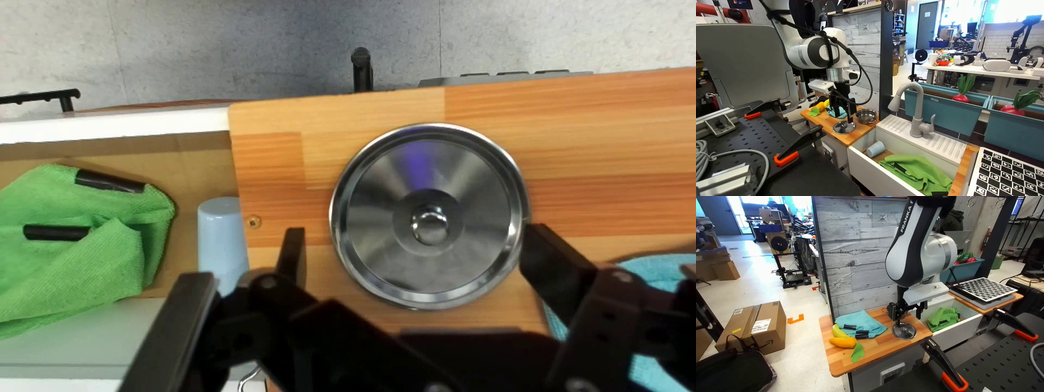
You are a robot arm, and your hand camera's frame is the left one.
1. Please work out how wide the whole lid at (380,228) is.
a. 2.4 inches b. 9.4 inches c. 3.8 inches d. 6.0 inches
c. 3.8 inches
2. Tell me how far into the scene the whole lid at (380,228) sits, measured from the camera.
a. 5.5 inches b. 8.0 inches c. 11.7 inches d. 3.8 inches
b. 8.0 inches
